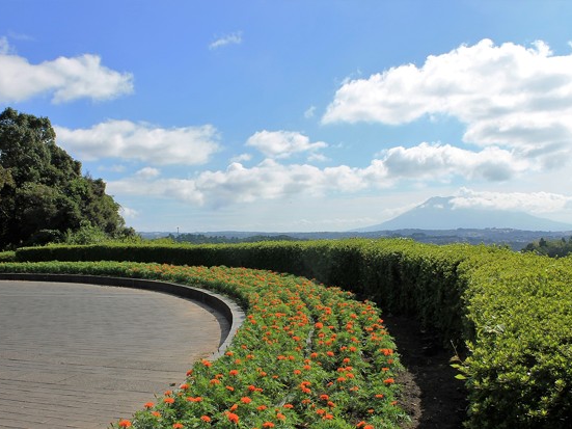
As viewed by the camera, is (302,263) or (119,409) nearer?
(119,409)

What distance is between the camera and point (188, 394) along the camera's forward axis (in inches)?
149

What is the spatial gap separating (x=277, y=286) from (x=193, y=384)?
6.29 meters

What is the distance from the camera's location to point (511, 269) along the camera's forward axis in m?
5.41

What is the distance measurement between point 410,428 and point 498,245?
5.03 meters

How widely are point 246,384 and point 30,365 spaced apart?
3453mm

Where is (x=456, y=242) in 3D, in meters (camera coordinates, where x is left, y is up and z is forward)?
(-3.50, -0.58, 10.05)

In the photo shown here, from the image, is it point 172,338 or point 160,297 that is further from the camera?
point 160,297

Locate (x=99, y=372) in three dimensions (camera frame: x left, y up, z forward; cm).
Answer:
(216, -182, 554)

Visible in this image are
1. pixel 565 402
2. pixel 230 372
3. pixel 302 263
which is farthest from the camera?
pixel 302 263

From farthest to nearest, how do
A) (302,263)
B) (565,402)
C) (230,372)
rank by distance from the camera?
1. (302,263)
2. (230,372)
3. (565,402)

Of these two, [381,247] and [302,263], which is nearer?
[381,247]

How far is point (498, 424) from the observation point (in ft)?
9.02

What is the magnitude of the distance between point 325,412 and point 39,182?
39690 millimetres

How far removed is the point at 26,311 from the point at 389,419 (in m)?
8.97

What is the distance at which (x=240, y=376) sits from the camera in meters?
4.06

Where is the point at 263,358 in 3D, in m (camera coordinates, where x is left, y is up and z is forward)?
(0.23, -1.42, 4.75)

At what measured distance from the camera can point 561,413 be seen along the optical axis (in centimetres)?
253

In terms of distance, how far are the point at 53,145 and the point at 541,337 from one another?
4432cm

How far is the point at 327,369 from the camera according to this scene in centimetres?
518

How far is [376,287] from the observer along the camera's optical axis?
10.3 metres

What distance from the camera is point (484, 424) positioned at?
2.81 m

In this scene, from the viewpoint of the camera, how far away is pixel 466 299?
5.20 m
